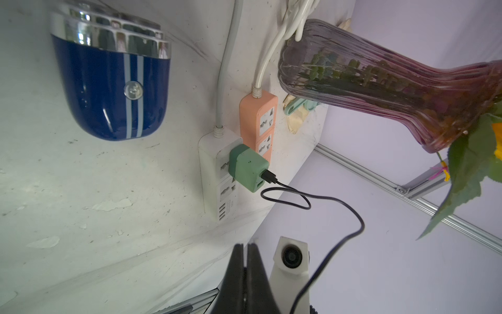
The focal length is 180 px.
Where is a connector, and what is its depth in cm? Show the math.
Pixel: (248, 165)
Opposite edges: (230, 154), (263, 179)
Size in pixels = sqrt((263 - 230)^2 + (179 - 154)^2) = 41 px
True size: about 5.1 cm
Distance = focal length * true size / size in pixels = 180 * 5.1 / 41 = 22.4 cm
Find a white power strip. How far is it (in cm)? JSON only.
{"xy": [220, 186], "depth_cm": 24.7}
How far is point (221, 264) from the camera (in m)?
0.547
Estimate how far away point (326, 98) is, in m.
0.252
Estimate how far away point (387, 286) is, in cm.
59.3
